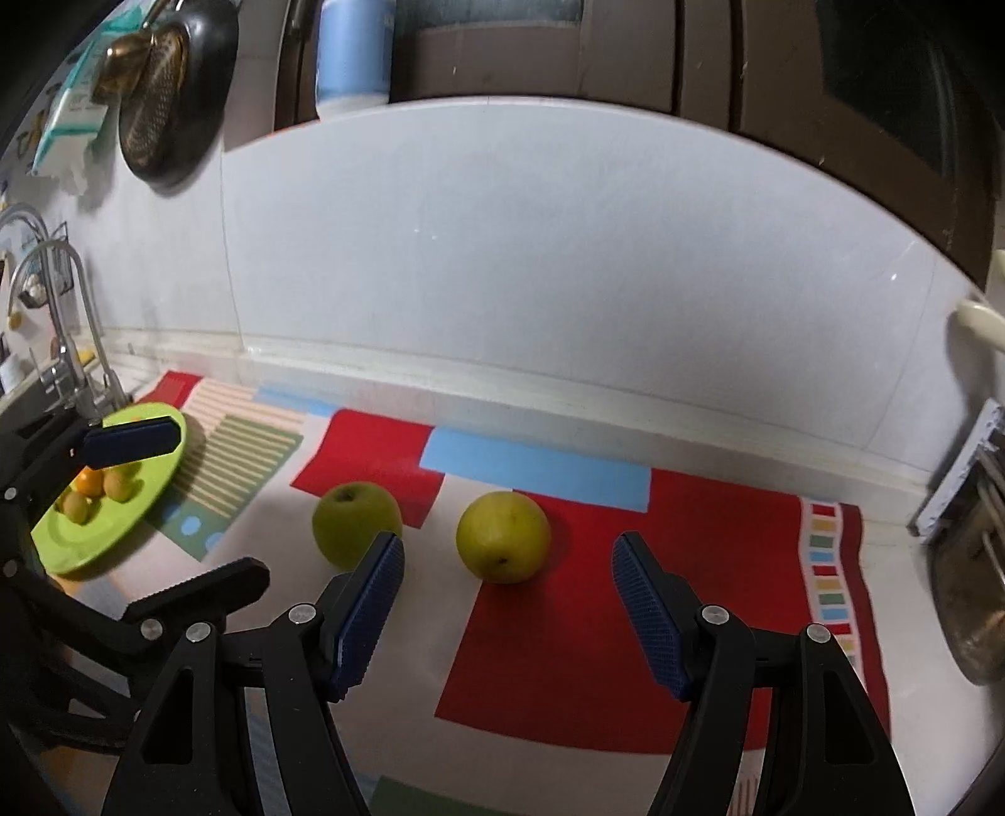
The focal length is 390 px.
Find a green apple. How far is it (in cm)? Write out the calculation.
Location: (504, 533)
Edges: (455, 537), (550, 537)
Size in pixels = 550 - 455 = 95 px
Actual size ≈ 4.8 cm
Distance = focal length * actual size / size in pixels = 390 * 4.8 / 95 = 19.7 cm
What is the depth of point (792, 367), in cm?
21.4
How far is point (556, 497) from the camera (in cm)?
24.6
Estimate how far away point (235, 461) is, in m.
0.254
